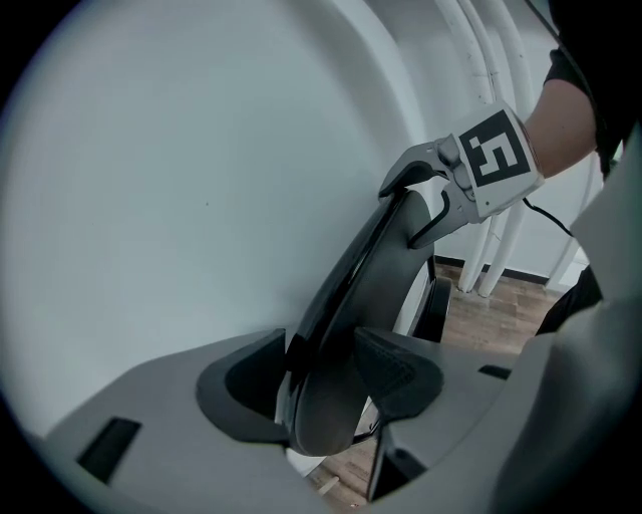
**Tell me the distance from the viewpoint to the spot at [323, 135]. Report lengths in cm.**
14.6 cm

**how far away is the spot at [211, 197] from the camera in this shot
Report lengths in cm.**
8.7 cm

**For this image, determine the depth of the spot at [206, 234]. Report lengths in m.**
0.090 m

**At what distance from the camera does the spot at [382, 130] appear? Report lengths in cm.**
24.2 cm

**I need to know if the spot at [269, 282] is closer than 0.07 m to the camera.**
no

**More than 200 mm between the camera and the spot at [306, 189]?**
no

